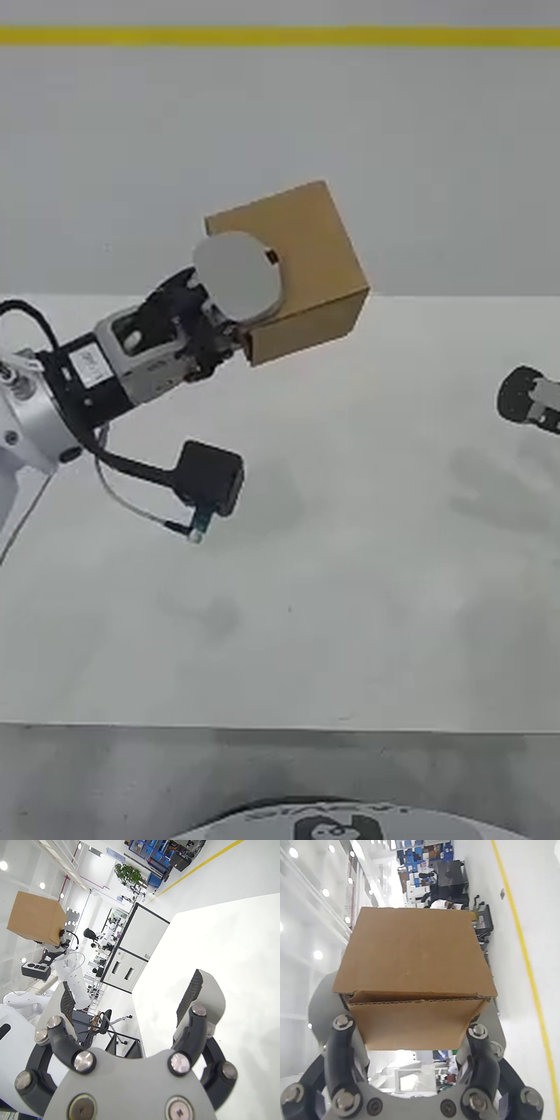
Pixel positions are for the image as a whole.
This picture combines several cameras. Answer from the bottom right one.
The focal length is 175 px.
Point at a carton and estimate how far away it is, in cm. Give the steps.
Position in the image: (417, 962)
Edge pixels: (335, 978), (492, 978)
Apparent span = 492 − 335 = 157 px
Real span ≈ 8.3 cm
Distance from the camera = focal length × real span / apparent span = 175 × 8.3 / 157 = 9.3 cm
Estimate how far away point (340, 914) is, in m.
7.733
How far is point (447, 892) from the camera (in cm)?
413.2
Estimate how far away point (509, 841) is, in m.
1.971
